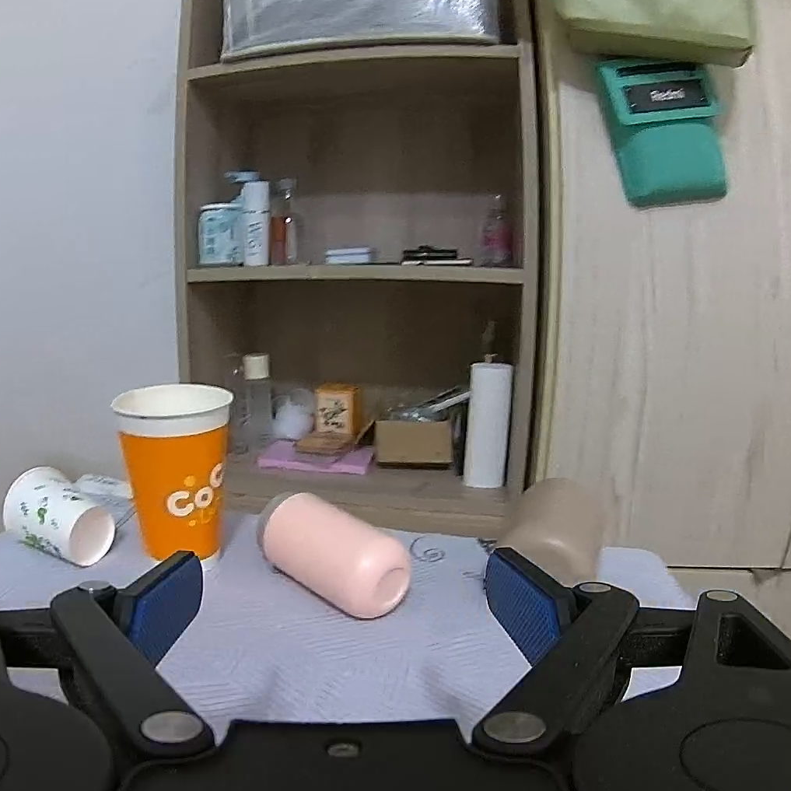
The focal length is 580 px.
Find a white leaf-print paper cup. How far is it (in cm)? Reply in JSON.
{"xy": [58, 526], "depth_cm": 40.6}
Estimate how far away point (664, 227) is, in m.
0.56
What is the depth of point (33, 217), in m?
1.18
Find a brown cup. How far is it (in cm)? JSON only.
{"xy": [560, 525], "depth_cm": 35.7}
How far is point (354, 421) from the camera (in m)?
0.97
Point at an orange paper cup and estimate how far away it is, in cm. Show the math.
Position in the image: (175, 470)
Edges: (125, 470), (224, 473)
Apparent size = sqrt((224 - 125)**2 + (473 - 470)**2) = 99 px
True size ~ 7.3 cm
Distance from the camera = focal length * true size / apparent size = 580 * 7.3 / 99 = 42.8 cm
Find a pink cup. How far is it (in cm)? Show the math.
Position in the image: (338, 564)
Edges: (313, 594), (353, 516)
Apparent size = sqrt((353 - 313)**2 + (594 - 516)**2) = 88 px
True size ~ 6.1 cm
Distance from the camera = focal length * true size / apparent size = 580 * 6.1 / 88 = 40.2 cm
